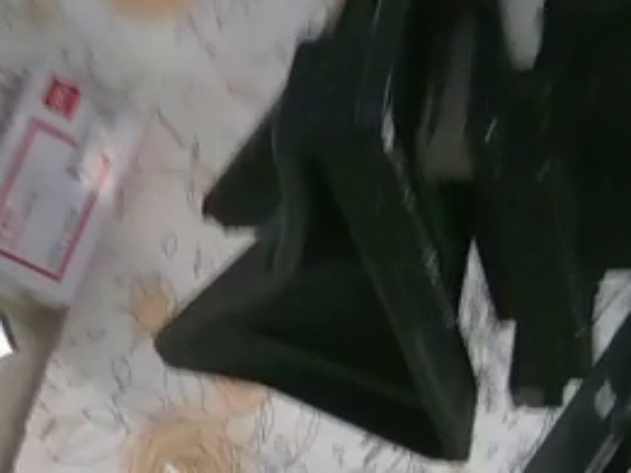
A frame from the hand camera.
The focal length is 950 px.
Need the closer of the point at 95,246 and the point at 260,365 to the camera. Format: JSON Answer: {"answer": "point at 260,365"}
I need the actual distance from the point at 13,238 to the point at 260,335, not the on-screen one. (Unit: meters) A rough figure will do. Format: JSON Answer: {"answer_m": 0.10}
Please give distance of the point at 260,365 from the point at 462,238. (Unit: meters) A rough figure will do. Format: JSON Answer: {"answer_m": 0.07}
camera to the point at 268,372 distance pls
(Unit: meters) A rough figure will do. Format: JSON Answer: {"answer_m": 0.22}
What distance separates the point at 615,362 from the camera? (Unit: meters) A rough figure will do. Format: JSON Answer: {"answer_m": 0.41}
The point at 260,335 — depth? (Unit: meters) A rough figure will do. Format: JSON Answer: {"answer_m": 0.21}
